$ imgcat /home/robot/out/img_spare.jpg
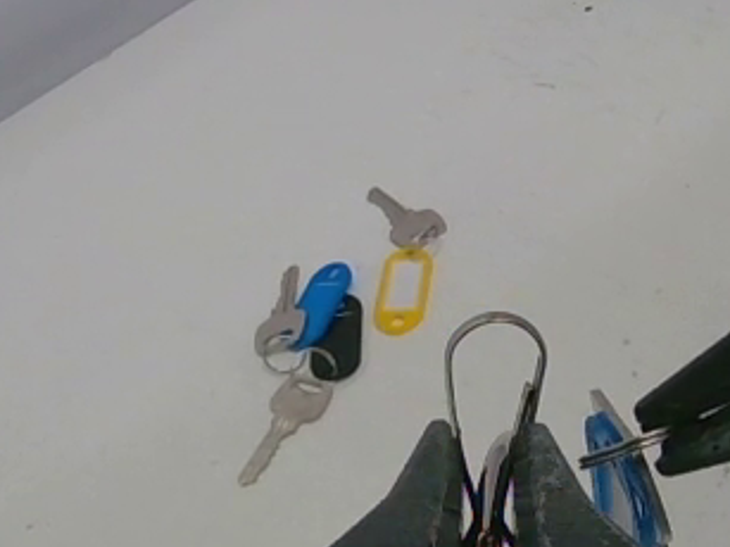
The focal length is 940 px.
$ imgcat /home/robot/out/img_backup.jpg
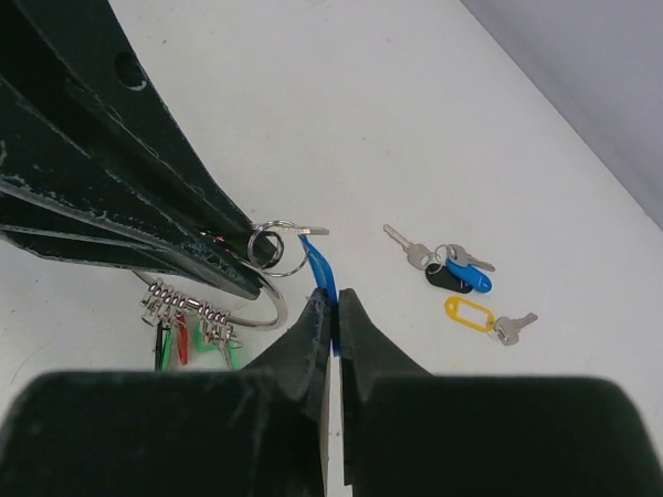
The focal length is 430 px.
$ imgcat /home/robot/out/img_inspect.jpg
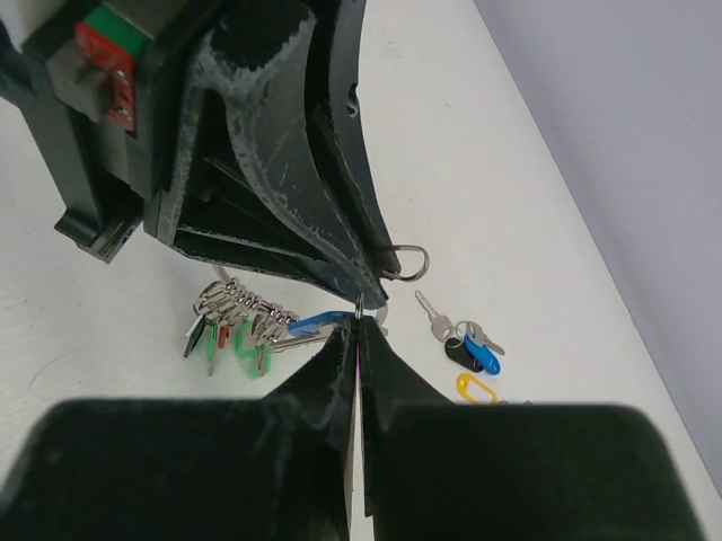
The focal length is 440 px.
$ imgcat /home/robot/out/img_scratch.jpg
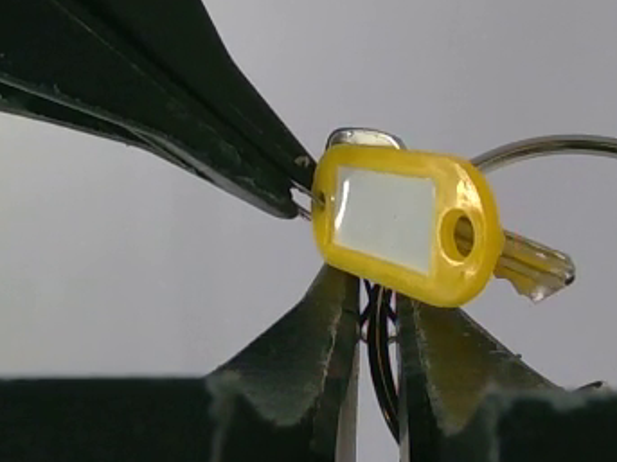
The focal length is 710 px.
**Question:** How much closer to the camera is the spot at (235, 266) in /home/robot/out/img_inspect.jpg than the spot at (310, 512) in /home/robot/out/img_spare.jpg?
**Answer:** 7.5 inches.

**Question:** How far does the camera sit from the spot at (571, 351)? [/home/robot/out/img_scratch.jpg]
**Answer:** Approx. 26.3 inches.

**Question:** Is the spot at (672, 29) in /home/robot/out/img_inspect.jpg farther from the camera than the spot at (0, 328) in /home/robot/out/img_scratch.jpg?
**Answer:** Nope.

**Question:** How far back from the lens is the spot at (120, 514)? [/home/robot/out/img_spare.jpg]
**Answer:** Approx. 14.7 inches.

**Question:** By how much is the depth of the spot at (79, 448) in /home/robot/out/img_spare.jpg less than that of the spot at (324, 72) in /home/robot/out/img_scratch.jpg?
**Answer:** 10.4 inches.

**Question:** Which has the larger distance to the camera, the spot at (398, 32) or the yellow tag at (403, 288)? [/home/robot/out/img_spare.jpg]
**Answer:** The spot at (398, 32).

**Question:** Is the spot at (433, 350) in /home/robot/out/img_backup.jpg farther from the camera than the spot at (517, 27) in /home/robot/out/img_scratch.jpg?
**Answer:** Nope.

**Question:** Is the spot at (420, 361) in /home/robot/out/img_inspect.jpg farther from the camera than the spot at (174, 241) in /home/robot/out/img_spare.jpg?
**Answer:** Nope.

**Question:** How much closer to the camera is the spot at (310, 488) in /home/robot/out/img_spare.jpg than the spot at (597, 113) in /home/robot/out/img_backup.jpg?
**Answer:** 7.7 inches.

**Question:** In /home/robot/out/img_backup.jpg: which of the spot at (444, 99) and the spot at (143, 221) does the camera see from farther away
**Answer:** The spot at (444, 99).

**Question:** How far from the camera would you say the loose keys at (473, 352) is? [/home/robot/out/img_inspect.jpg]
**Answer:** Approx. 16.2 inches.

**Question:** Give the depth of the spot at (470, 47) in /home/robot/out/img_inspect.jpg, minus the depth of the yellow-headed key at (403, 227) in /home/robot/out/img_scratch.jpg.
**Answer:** 20.1 inches.

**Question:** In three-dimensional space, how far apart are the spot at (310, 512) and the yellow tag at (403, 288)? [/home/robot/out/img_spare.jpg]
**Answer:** Approx. 4.4 inches.

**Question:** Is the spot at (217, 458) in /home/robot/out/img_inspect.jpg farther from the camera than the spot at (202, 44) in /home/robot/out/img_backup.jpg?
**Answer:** Nope.

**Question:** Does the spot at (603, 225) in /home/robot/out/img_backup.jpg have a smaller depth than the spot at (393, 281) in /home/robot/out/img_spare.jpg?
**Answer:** Nope.

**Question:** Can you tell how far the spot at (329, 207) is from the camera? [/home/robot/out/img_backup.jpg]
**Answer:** Approx. 15.0 inches.

